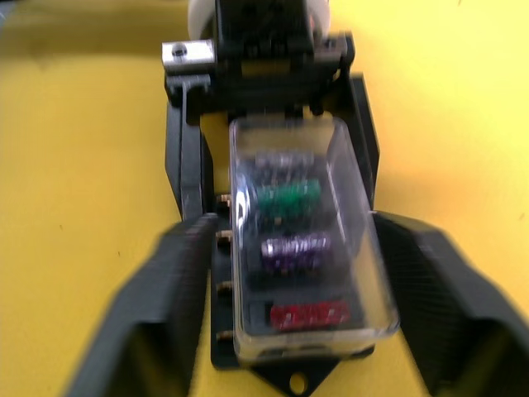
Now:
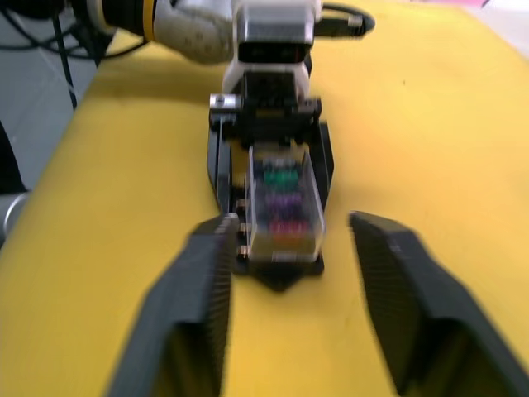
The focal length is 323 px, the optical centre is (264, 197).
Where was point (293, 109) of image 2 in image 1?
[306, 57]
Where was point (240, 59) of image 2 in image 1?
out of view
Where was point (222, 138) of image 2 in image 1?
[188, 118]
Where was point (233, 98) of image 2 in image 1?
[201, 46]
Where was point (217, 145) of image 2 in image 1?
[180, 130]
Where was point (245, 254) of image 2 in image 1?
[234, 344]
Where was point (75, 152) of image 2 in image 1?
out of view
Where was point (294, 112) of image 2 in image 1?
[307, 63]
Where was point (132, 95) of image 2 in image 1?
[59, 51]
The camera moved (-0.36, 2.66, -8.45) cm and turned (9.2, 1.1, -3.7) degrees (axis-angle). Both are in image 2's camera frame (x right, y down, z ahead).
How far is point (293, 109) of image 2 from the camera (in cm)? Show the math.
Same point in image 1: (306, 57)
Lens distortion: small
With the camera's turn undone = (306, 57) rotated by (-9.2, -1.1, 3.7) degrees = (304, 118)
Shift in x = 304 − 293 = 11 px
Pixels from centre = 304 − 264 = 40 px
Depth = (focal length × move right − pixels from centre × move ahead) ÷ shift = (323 × (-0.36) − 40 × (-8.45)) ÷ 11 = (-116.28 − (-338)) ÷ 11 = 221.72 ÷ 11 = 20.2 cm
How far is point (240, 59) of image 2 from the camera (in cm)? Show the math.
Same point in image 1: out of view, so can't triangulate
Depth ≈ 18.7 cm
